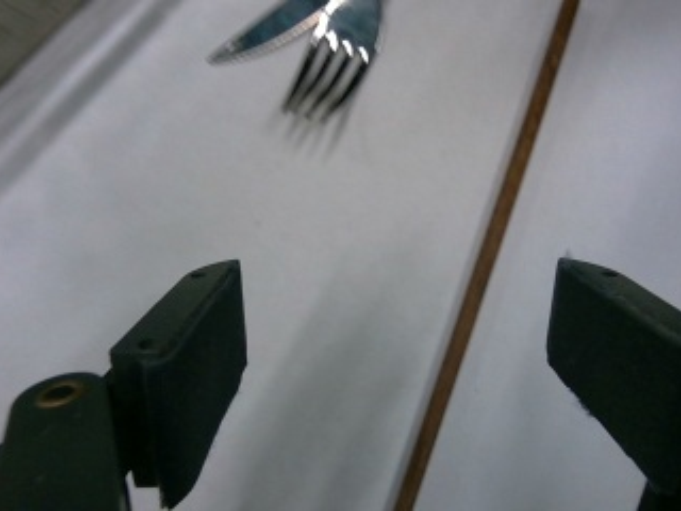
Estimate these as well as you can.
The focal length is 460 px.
What is the depth value of the chopstick at pixel <490, 245>?
Answer: roughly 6.0 inches
Which one is more in the foreground, the point at <569, 463> or the point at <171, 96>?
Answer: the point at <569, 463>
Find the real distance, not the image one, between the point at <371, 290> and the chopstick at pixel <490, 245>.
Answer: roughly 1.7 inches
So is the point at <222, 145> further from the camera than 10 inches, would you say? Yes or no?
Answer: no
is the point at <50, 350> closer than 3.1 inches to the camera
Yes or no?
Answer: no
Under 10 inches from the camera, the point at <186, 84>? Yes or no?
Answer: yes
